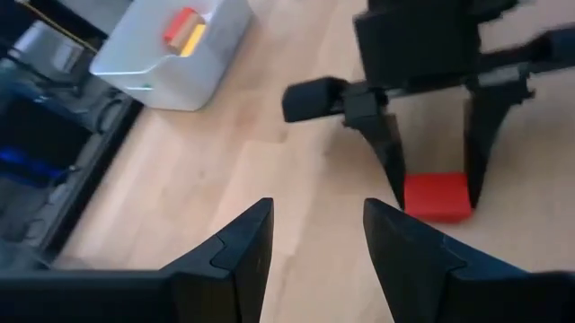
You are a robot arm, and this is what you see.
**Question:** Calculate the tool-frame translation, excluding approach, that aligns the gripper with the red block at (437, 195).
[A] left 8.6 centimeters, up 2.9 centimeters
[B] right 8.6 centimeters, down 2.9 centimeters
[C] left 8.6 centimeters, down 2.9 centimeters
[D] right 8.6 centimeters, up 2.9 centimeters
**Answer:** [B] right 8.6 centimeters, down 2.9 centimeters

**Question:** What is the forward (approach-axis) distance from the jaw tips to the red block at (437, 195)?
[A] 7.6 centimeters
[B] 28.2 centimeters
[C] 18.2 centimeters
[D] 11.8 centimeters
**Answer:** [A] 7.6 centimeters

